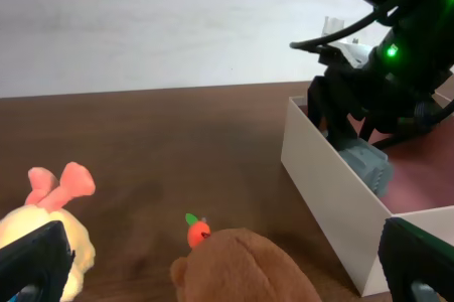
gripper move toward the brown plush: 1 cm right, 9 cm down, 6 cm forward
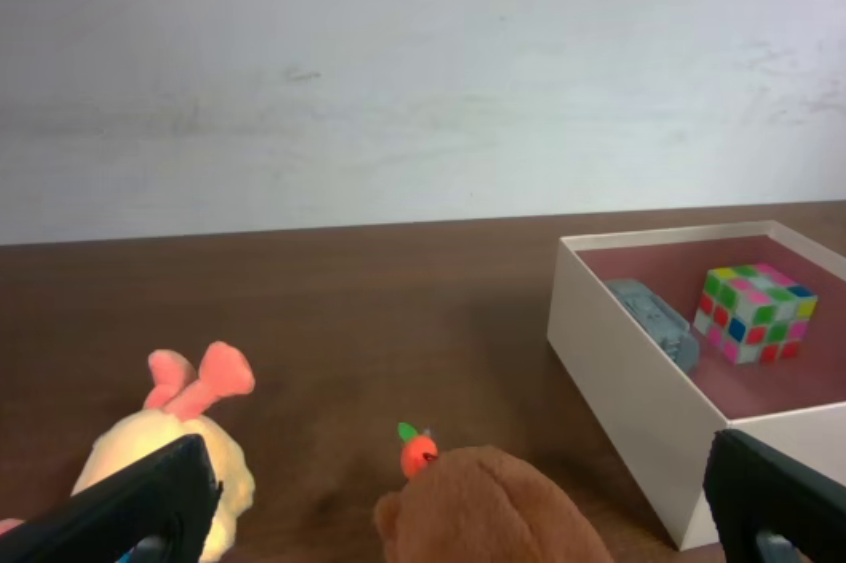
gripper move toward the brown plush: 1 cm right, 9 cm down, 6 cm forward
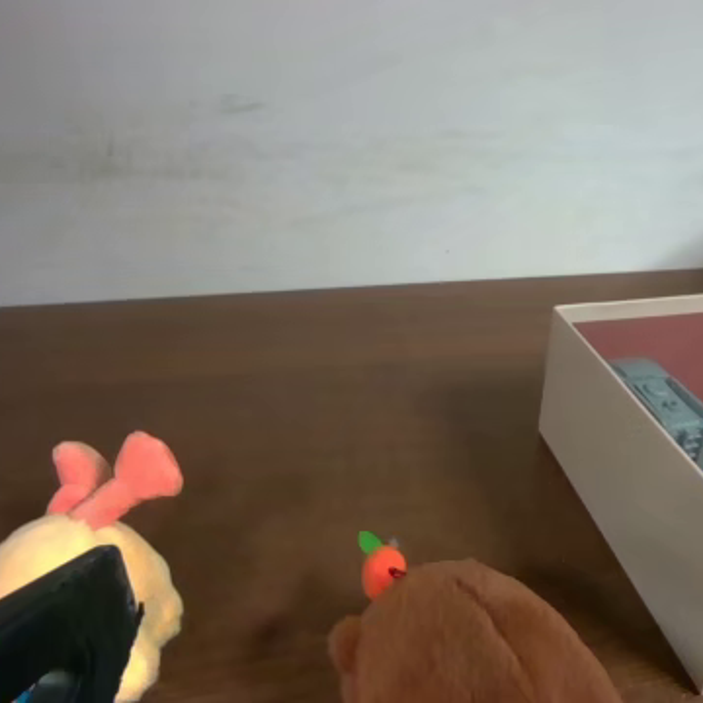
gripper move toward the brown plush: 1 cm right, 9 cm down, 6 cm forward
